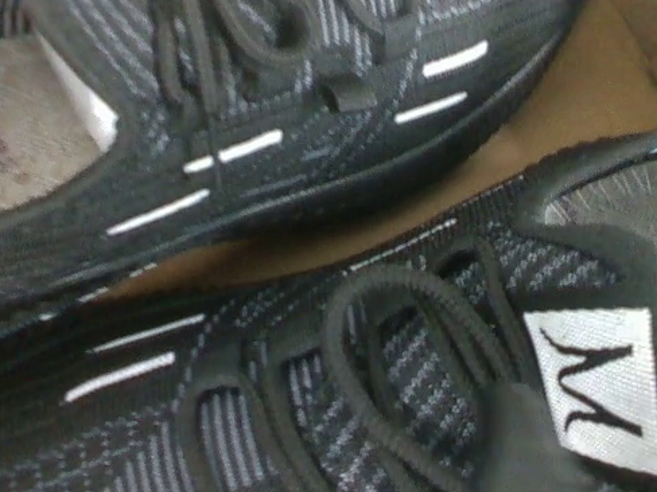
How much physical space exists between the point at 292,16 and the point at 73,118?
7.9 centimetres

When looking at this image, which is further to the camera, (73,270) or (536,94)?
(536,94)

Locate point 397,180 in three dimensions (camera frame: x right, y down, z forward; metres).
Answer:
(0.020, -0.019, 0.233)

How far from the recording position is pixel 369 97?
196mm

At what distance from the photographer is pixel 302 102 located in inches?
7.25

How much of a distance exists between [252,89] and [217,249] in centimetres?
7.2

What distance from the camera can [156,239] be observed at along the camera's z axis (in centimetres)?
19.1

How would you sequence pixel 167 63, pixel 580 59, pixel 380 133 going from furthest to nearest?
pixel 580 59, pixel 380 133, pixel 167 63

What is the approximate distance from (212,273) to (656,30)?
160mm

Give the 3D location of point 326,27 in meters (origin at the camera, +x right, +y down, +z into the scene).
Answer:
(0.000, -0.047, 0.180)

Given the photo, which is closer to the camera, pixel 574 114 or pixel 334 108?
pixel 334 108

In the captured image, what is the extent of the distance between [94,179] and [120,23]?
3.1cm

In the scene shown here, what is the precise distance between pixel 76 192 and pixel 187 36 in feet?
0.12

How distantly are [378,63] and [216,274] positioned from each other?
0.259 feet

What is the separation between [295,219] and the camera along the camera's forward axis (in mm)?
226

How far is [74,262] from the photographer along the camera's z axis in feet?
0.59

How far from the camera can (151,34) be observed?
158 mm

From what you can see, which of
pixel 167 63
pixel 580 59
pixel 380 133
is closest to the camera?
pixel 167 63

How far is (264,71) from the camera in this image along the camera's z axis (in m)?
0.17

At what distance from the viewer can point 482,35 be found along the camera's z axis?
21.1 centimetres

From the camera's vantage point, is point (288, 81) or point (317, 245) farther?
point (317, 245)

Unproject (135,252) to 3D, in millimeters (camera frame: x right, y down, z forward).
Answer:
(-45, 1, 190)

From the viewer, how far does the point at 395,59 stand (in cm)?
19.5
